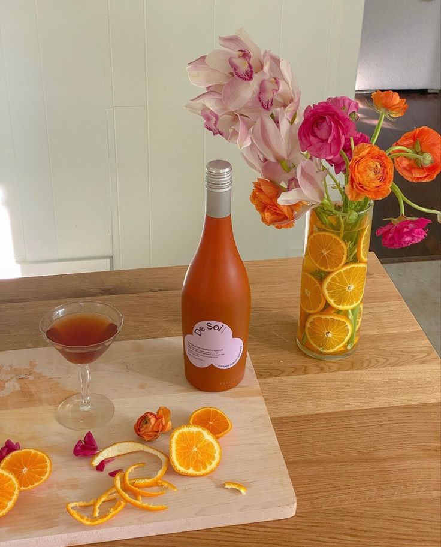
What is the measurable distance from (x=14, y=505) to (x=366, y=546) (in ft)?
1.48

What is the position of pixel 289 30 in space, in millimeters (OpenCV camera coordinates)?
(214, -753, 2066)

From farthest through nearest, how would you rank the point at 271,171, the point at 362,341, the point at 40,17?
the point at 40,17
the point at 362,341
the point at 271,171

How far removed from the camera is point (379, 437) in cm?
100

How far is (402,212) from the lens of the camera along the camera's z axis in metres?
0.97

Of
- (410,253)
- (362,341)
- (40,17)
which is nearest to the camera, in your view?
(362,341)

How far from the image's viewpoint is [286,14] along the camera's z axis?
2041 millimetres

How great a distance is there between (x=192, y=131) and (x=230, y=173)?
52.5 inches

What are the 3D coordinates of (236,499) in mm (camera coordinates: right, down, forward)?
(21, 297, 877)

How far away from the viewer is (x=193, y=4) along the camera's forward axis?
1993mm

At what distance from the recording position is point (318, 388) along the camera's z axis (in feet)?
3.59

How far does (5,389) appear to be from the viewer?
1.07 m

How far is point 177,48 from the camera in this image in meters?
2.05

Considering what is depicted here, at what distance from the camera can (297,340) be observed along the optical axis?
1196mm

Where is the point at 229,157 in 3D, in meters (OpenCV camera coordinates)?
(0.03, -0.39, 2.24)

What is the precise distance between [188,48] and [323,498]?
1536 mm

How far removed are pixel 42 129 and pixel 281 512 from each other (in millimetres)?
1596

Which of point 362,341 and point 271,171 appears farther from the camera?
point 362,341

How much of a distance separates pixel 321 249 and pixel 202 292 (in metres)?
0.21

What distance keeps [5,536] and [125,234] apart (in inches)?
62.7

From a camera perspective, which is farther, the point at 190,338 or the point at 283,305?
the point at 283,305

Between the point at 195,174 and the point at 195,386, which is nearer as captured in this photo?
the point at 195,386

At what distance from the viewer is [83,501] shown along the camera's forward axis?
2.85 feet
